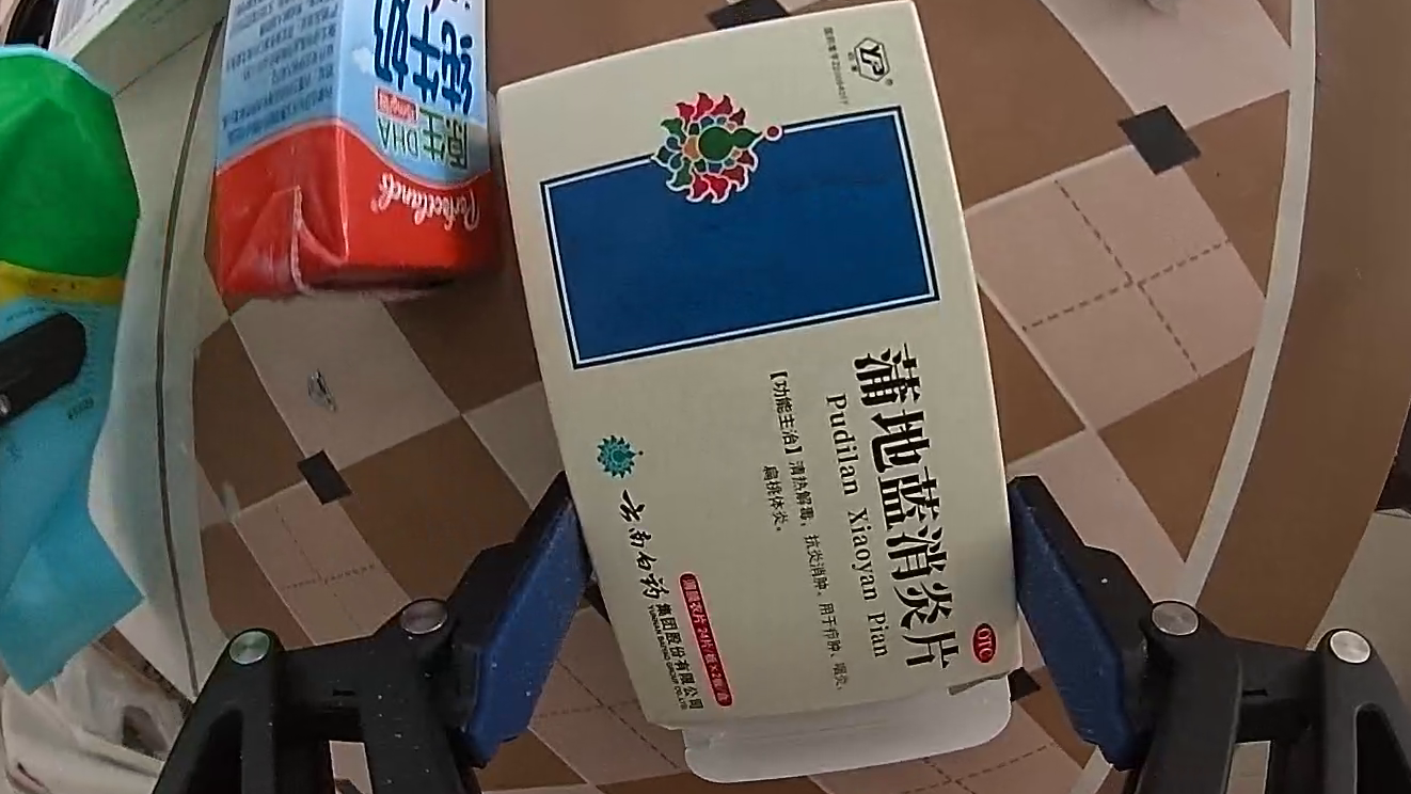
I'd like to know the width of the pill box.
6.9 cm or so.
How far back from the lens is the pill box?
About 9.7 cm.
